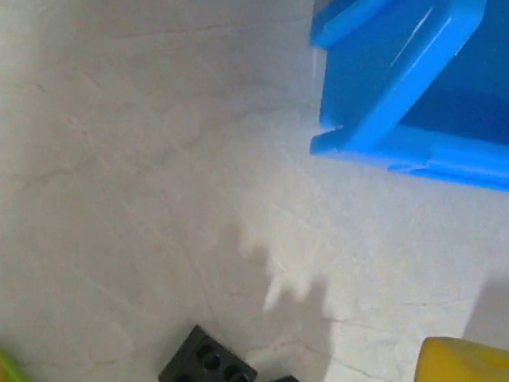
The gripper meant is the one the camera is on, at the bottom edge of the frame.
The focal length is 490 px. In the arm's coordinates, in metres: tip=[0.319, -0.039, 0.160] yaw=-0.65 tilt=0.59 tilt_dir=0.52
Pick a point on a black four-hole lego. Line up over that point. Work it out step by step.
Black four-hole lego: pixel (206, 378)
Going straight down, the gripper lands at: (130, 279)
Offset right in the picture ≈ 0.031 m
Offset up in the picture ≈ -0.041 m
Picture right, in the arm's axes = (cos(yaw), sin(yaw)) = (cos(-0.65), sin(-0.65)) = (0.796, -0.605)
Picture up, in the arm's axes = (-sin(yaw), cos(yaw)) = (0.605, 0.796)
Move = offset right × picture right + offset up × picture up = 0.031 × (0.796, -0.605) + (-0.041) × (0.605, 0.796) = (0.000, -0.051) m
Goal = tip + move = (0.319, -0.039) + (0.000, -0.051) = (0.319, -0.090) m
Length of the move = √(0.000² + (-0.051)²) = 0.051 m
Already lined up (within 0.02 m)? 0.051 ≥ 0.02, so no
